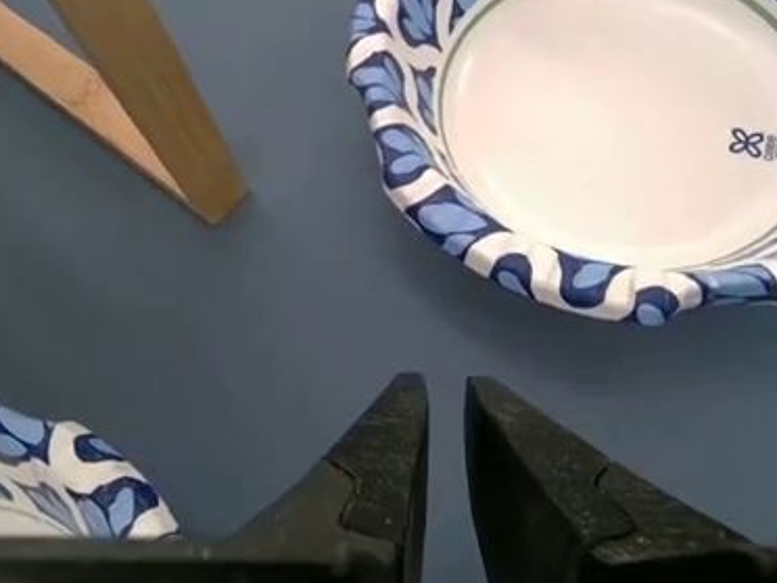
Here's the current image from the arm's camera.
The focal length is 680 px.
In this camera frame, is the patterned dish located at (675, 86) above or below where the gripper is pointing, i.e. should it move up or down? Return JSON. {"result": "up"}
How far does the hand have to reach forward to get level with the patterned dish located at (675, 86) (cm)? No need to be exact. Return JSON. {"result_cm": 16}
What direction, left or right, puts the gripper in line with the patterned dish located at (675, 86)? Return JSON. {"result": "right"}
